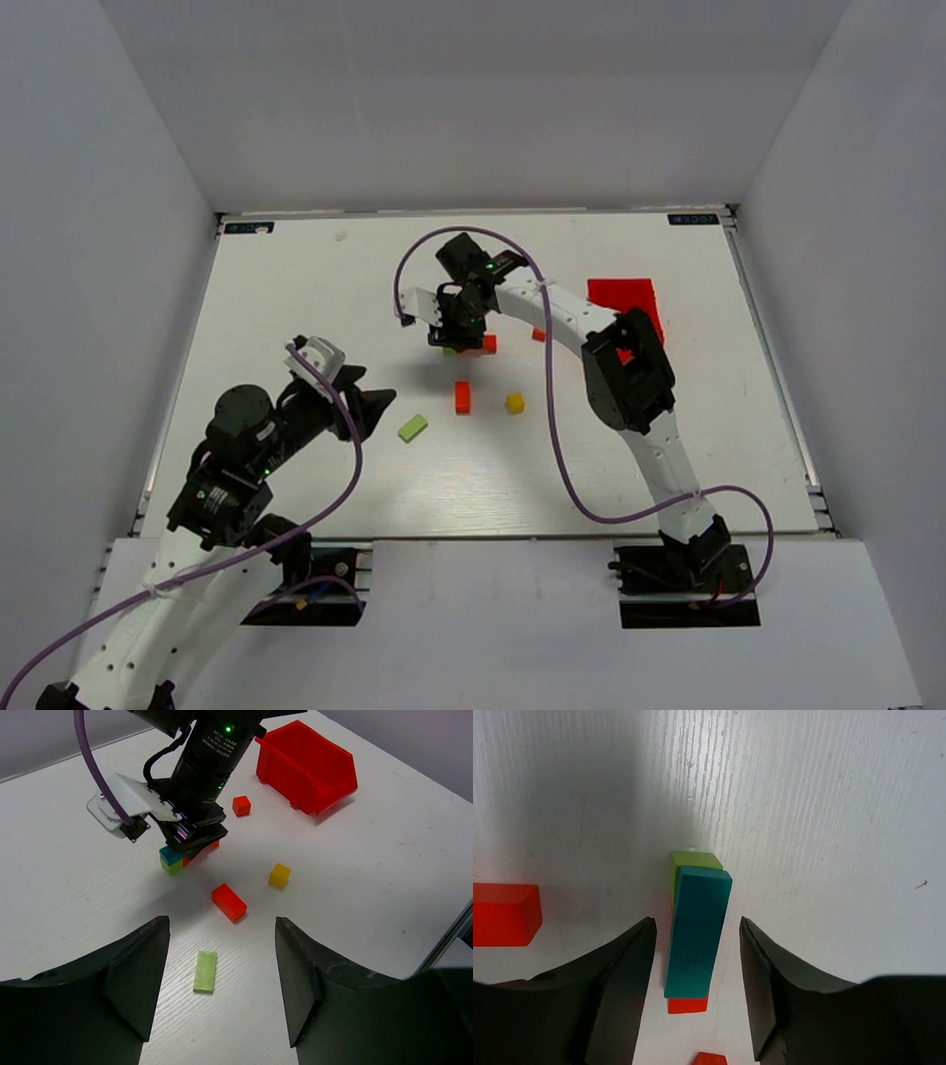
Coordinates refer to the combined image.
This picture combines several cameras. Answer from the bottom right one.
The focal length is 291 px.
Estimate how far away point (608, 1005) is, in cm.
7.9
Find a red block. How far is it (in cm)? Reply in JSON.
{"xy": [687, 1005], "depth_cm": 18.2}
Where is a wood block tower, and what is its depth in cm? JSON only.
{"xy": [697, 932], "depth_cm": 14.7}
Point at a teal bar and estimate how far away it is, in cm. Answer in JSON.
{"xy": [698, 914], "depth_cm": 14.4}
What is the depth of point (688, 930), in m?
0.146
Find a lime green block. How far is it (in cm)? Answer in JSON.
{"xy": [691, 862], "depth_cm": 15.1}
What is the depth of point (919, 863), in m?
0.206
